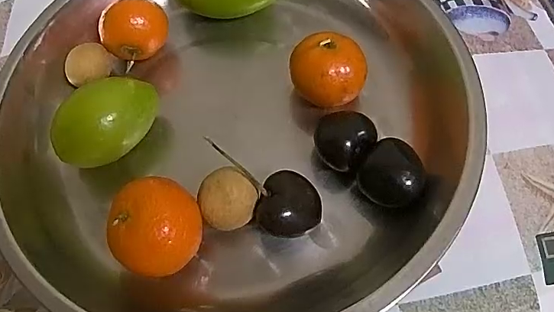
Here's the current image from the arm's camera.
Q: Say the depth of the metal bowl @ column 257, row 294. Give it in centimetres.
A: about 19.5 cm
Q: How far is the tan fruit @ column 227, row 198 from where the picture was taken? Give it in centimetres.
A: about 19.1 cm
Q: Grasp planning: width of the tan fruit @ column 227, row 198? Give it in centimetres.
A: about 2.4 cm
